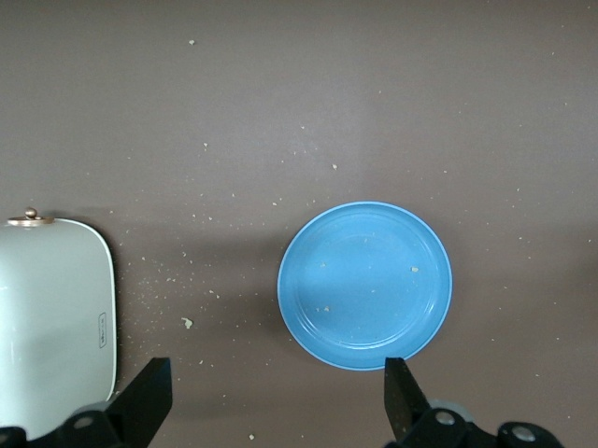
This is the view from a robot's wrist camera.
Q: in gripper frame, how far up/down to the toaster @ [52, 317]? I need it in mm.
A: Down by 28 millimeters
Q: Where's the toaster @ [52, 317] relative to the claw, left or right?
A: Left
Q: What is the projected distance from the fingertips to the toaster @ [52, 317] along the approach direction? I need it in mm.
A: 143 millimeters
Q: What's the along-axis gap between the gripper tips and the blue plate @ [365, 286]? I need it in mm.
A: 264 millimeters
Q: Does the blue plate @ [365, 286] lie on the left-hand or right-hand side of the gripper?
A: Right
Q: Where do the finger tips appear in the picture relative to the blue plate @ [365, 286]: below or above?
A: Below
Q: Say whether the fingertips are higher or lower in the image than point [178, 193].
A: Lower
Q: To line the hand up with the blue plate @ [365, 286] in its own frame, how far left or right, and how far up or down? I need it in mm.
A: Right by 85 millimeters and down by 30 millimeters
